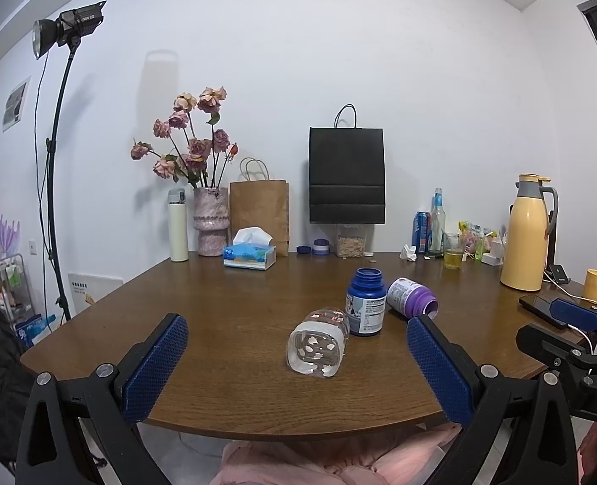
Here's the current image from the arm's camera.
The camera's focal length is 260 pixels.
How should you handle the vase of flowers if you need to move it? Grip the vase firmly around its body, keep it upright and move it slowly so the flowers aren't knocked.
Which one is farther, camera-wise: the black bag located at x=347, y=175 or the blue bottle located at x=365, y=301? The black bag
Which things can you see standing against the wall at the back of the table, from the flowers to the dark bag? Vase of flowers, brown paper bag, tissue box, small jars, black paper bag
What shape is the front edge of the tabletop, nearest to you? The front edge of the tabletop is curved, bulging outward in a rounded arc.
